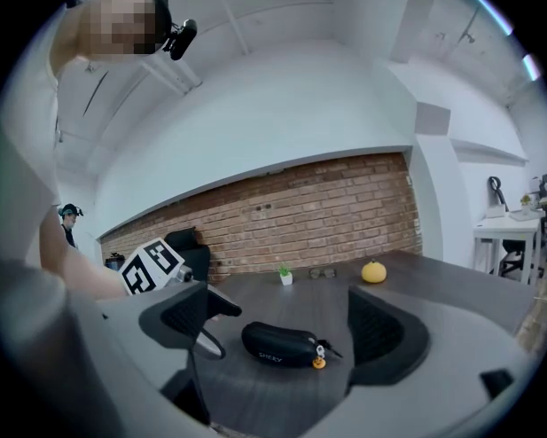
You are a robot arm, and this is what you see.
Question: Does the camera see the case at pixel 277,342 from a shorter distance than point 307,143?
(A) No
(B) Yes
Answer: (B)

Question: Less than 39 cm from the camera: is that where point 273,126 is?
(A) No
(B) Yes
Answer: (A)

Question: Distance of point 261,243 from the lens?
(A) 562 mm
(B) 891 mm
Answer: (B)

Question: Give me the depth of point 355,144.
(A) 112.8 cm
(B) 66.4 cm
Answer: (B)

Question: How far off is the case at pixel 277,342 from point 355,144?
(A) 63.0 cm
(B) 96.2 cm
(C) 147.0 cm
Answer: (B)

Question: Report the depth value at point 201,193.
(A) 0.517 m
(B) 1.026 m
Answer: (B)

